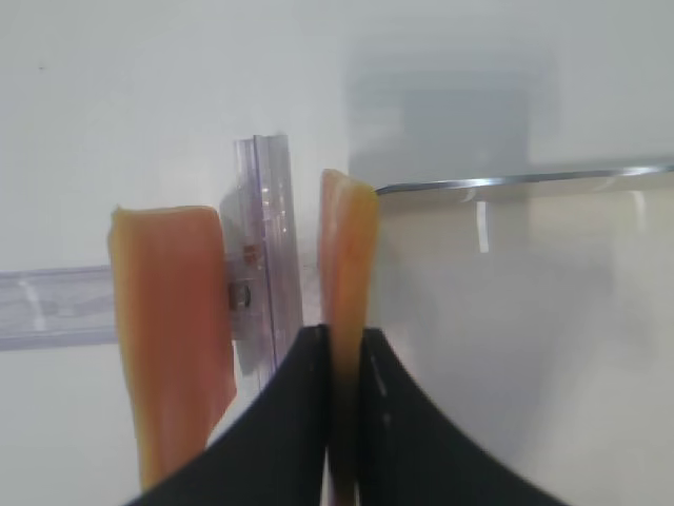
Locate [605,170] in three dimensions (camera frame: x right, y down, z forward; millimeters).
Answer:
(108, -24, 210)

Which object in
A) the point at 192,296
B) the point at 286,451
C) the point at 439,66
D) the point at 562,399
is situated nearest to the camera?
the point at 286,451

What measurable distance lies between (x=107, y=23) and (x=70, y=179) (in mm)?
67

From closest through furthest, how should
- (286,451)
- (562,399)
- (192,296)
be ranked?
(286,451)
(192,296)
(562,399)

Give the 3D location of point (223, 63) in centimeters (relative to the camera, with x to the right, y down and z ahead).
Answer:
(-4.7, -6.8, 21.1)

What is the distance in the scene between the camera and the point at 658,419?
0.751 ft

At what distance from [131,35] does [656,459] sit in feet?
0.95

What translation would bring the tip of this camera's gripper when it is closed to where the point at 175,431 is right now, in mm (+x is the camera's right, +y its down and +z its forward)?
(-46, 28, 24)

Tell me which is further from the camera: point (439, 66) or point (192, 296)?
point (439, 66)

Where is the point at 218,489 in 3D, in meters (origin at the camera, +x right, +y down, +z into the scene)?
(-0.014, 0.030, 0.060)

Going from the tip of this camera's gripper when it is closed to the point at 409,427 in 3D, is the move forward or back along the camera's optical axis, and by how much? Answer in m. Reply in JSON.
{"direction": "back", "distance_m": 0.045}

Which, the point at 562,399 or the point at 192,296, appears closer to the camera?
the point at 192,296

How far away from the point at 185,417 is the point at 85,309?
0.10 meters

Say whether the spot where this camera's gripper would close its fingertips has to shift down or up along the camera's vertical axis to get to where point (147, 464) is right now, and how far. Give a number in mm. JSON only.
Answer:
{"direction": "down", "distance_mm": 33}

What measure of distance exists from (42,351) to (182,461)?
0.13m

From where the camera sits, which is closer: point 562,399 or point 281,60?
point 281,60

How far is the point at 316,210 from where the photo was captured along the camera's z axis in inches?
8.63

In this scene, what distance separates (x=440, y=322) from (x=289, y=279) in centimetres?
6.9

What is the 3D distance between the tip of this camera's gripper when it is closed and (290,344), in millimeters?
111

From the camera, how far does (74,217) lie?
8.86 inches

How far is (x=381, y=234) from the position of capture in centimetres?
22.2

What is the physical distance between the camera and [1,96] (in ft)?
0.71

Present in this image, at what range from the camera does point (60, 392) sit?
23.9 centimetres

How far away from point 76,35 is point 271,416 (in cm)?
19.6

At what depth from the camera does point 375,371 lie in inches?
3.70

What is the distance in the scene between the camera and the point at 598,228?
0.715ft

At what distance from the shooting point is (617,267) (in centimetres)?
22.0
